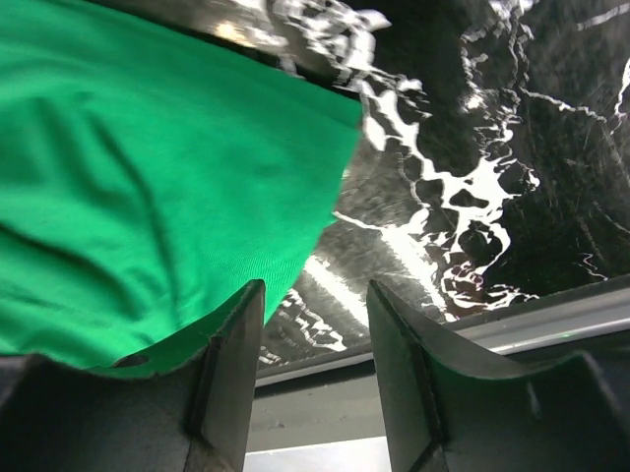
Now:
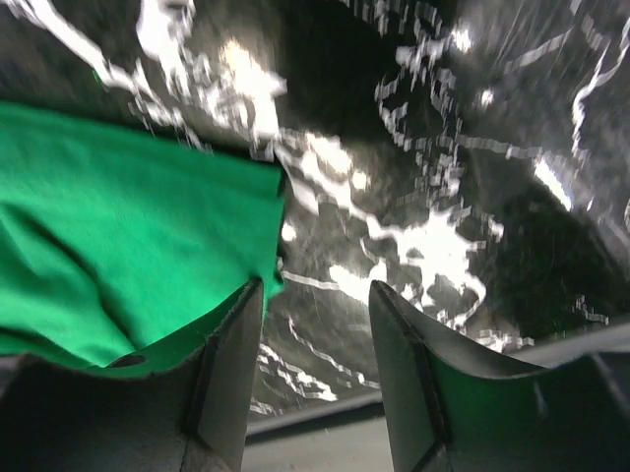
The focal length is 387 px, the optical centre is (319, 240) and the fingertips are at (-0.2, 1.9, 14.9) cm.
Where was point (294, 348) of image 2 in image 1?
[320, 293]
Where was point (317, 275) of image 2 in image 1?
[362, 216]
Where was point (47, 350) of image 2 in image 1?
[91, 269]
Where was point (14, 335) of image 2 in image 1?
[58, 255]
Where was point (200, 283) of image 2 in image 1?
[266, 208]
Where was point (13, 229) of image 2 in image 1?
[86, 138]
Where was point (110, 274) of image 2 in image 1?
[165, 200]
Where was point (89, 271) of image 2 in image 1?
[145, 191]
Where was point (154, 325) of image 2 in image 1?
[198, 257]
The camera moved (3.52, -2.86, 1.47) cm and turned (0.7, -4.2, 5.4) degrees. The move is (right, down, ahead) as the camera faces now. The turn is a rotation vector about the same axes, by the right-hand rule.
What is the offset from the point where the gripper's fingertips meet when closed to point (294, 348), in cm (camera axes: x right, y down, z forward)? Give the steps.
In image 1: (320, 293)
Lens distortion: small
Corrected for the turn = (320, 293) rotated by (-0.7, 4.2, -5.4) degrees = (354, 296)
Parallax in x = 354 - 294 = 60 px
Pixels from centre = 354 - 319 = 35 px
Depth = (focal length · move right - pixels from centre · move ahead) / parallax = (387 · 3.52 - 35 · 1.47) / 60 = (1362.24 - 51.45) / 60 = 1310.79 / 60 = 21.8 cm
Right of the camera = (x - centre x) · depth / focal length = (294 - 319) · 21.8 / 387 = -1.4 cm
Down from the camera = (y - centre y) · depth / focal length = (348 - 240) · 21.8 / 387 = 6.1 cm
From the fingertips = (right, down, depth) - fingertips = (-1.4, 6.1, 21.8) - (-0.2, 1.9, 14.9) = (-1.2, 4.2, 6.9) cm
Would the fingertips close on that exact spot? no
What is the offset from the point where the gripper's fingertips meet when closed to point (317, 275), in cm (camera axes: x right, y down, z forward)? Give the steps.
In image 1: (362, 216)
Lens distortion: small
Corrected for the turn = (362, 216) rotated by (-0.7, 4.2, -5.4) degrees = (389, 215)
Parallax in x = 389 - 317 = 72 px
Pixels from centre = 389 - 319 = 70 px
Depth = (focal length · move right - pixels from centre · move ahead) / parallax = (387 · 3.52 - 70 · 1.47) / 72 = (1362.24 - 102.9) / 72 = 1259.34 / 72 = 17.5 cm
Right of the camera = (x - centre x) · depth / focal length = (317 - 319) · 17.5 / 387 = -0.1 cm
Down from the camera = (y - centre y) · depth / focal length = (275 - 240) · 17.5 / 387 = 1.6 cm
From the fingertips = (right, down, depth) - fingertips = (-0.1, 1.6, 17.5) - (-0.2, 1.9, 14.9) = (0.1, -0.3, 2.6) cm
Would the fingertips close on that exact spot? no
